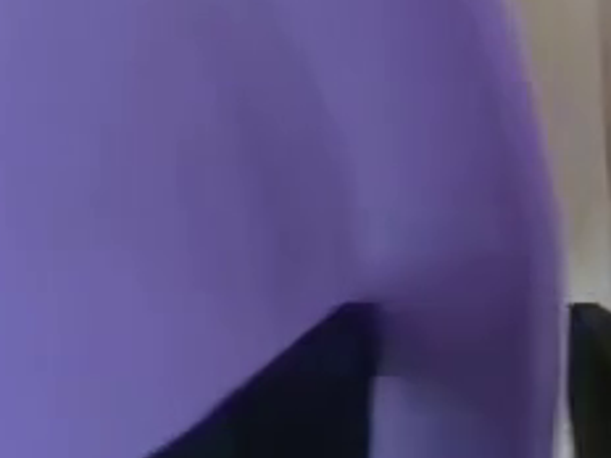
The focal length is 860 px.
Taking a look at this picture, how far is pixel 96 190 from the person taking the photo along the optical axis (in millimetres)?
124

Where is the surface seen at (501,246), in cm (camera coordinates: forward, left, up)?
(11.3, -2.7, -0.2)

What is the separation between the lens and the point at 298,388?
0.078 meters

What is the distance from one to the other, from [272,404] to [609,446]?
0.122ft

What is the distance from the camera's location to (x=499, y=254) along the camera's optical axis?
0.373 ft

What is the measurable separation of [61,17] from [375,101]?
0.044m

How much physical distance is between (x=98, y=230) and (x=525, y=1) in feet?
0.223

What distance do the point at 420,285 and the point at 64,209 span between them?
5.2 cm

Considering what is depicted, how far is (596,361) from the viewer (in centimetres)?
9.0

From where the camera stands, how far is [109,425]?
13.4 cm

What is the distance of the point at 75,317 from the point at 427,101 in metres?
0.061

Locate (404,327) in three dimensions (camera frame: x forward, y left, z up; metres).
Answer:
(0.118, -0.014, -0.014)

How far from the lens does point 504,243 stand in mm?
113

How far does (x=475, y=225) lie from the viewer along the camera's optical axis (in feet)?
0.372

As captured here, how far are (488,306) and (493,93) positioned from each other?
0.029 meters

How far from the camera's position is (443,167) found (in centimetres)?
11.3

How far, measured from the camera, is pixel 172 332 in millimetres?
128

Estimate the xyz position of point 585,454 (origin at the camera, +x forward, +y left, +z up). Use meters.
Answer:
(0.095, -0.032, -0.026)
